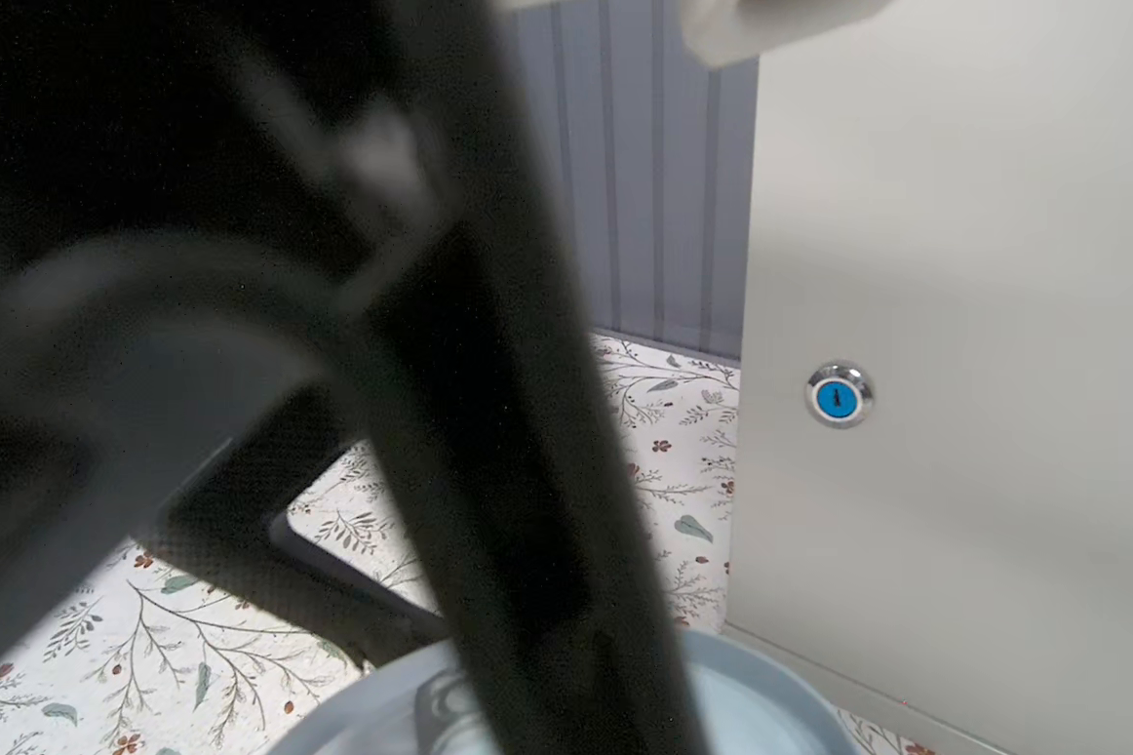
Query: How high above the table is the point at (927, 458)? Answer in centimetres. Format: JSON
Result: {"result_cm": 15.5}
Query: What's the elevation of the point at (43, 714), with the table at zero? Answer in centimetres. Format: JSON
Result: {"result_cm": 0.0}
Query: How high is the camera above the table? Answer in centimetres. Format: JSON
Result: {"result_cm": 31.8}
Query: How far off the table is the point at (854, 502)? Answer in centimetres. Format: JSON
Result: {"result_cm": 12.5}
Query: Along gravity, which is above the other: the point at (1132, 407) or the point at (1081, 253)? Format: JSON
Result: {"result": "point at (1081, 253)"}
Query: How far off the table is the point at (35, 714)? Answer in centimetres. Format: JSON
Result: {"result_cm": 0.0}
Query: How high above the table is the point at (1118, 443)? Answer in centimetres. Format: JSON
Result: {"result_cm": 17.9}
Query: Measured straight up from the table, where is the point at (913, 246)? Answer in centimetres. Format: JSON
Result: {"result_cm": 23.2}
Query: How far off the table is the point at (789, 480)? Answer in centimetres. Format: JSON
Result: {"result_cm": 12.6}
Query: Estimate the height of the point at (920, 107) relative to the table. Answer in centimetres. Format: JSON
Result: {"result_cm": 27.4}
